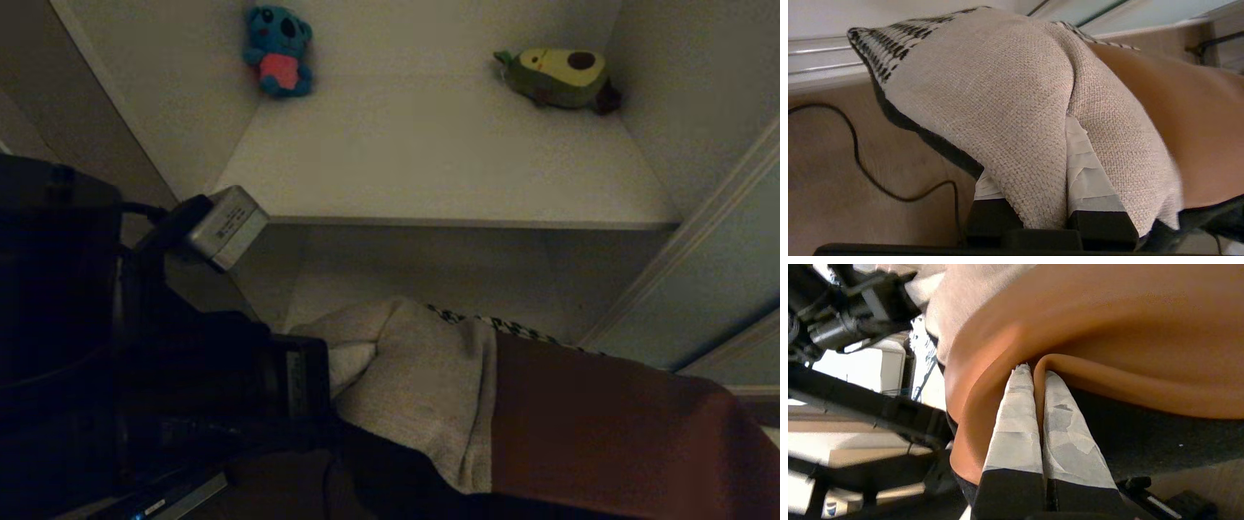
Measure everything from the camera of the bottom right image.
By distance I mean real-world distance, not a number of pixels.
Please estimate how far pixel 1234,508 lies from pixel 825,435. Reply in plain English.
Around 1.455 metres.
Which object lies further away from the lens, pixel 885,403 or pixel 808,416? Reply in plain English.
Pixel 808,416 is farther.
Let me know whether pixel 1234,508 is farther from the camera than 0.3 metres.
Yes.
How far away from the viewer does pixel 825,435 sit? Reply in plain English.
1.226 metres or so.
